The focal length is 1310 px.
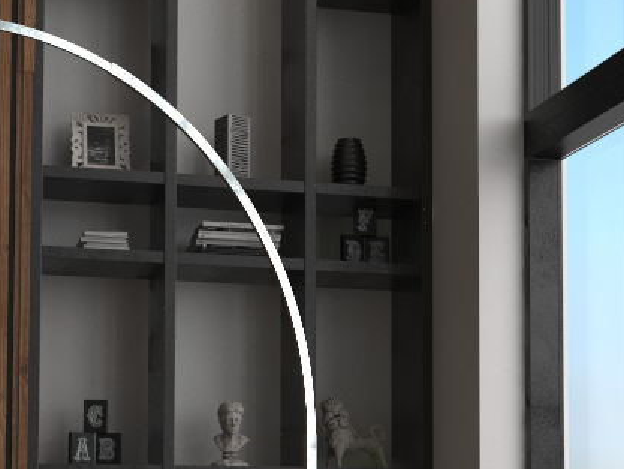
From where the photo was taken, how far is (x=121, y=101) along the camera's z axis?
5.02m

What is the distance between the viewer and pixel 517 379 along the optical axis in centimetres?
441

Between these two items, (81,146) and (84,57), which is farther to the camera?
(81,146)

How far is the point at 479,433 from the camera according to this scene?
4.34 metres

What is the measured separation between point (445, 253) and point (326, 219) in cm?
59

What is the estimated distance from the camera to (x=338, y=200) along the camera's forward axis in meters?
4.90

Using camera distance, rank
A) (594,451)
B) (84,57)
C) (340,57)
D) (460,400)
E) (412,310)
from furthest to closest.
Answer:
(340,57), (412,310), (460,400), (594,451), (84,57)

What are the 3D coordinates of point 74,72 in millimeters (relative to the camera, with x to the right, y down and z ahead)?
(-887, -591, 4989)

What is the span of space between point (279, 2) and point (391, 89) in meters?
0.55

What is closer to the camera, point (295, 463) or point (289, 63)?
point (295, 463)

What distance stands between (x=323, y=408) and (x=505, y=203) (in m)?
1.00

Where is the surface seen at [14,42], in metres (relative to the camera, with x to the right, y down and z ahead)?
(-0.99, -0.62, 4.45)

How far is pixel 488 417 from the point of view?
14.3ft

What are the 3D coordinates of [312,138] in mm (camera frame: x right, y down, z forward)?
(-3, -334, 4832)

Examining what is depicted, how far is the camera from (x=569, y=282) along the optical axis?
4404 millimetres

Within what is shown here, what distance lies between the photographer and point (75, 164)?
475 centimetres

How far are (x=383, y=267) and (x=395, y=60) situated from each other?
3.03 ft

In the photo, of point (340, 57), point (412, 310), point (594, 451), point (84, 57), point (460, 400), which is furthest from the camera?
point (340, 57)

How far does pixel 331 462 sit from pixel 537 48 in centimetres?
166

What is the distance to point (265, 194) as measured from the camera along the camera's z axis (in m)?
4.80

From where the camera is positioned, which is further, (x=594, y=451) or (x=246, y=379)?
(x=246, y=379)

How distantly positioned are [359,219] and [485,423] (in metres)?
0.98

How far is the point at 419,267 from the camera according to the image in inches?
191
